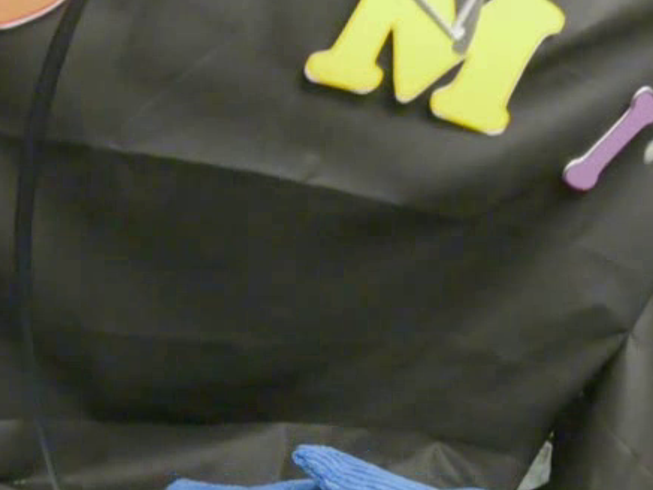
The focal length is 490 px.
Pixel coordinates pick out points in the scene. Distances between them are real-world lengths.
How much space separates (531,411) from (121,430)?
844 millimetres

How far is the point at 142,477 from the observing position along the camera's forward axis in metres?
0.789

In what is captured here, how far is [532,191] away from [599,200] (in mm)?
155

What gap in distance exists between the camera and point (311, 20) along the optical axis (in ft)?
1.764

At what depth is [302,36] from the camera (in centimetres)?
54.6

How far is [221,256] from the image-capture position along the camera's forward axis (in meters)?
0.642

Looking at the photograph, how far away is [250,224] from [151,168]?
160mm

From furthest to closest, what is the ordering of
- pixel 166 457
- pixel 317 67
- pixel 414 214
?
pixel 166 457
pixel 414 214
pixel 317 67

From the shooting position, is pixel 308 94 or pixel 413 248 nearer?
pixel 308 94

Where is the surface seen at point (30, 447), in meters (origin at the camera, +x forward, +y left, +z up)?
(0.710, 0.602, -0.395)

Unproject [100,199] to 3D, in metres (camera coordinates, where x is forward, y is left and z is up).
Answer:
(0.567, 0.294, 0.078)

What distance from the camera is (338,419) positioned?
2.747 feet

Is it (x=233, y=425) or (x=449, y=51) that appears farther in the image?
(x=233, y=425)

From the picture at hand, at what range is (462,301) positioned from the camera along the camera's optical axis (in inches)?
30.18

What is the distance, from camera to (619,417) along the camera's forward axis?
29.56 inches

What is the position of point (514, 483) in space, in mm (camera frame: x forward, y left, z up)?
(946, -446, -653)

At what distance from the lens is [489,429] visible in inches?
36.12

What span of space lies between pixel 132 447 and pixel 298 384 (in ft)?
1.175

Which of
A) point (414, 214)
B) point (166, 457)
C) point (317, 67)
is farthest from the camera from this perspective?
point (166, 457)

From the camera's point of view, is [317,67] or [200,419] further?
[200,419]

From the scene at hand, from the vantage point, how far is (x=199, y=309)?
67.1 cm

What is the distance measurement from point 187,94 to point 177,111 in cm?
2.6

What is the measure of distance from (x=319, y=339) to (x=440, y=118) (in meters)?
0.425
